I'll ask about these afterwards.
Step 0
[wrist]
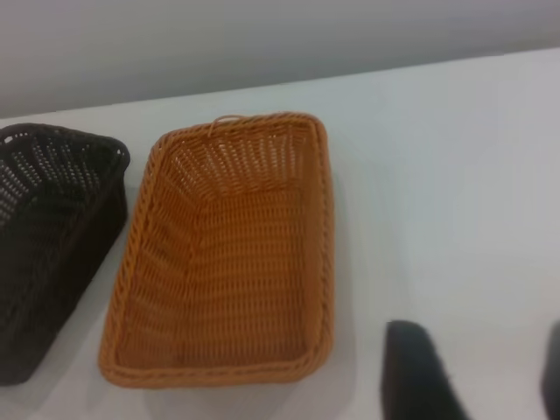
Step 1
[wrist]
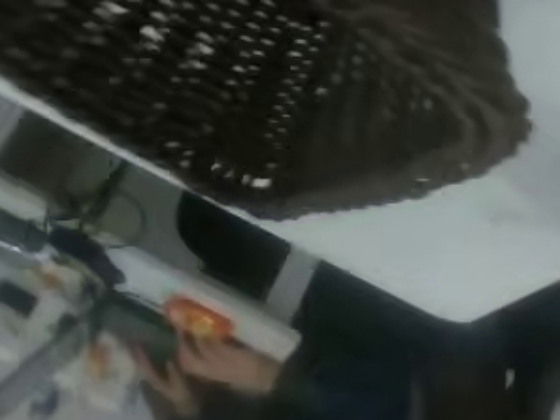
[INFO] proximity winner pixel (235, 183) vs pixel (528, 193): pixel (235, 183)
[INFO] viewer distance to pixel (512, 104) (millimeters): 286
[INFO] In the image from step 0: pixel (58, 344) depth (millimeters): 544
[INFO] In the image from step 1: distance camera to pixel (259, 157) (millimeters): 440
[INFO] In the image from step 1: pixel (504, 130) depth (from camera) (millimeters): 292
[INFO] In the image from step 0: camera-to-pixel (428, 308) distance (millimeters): 492
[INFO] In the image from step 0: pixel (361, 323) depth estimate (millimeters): 494
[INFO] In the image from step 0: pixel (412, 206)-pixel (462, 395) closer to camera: pixel (462, 395)
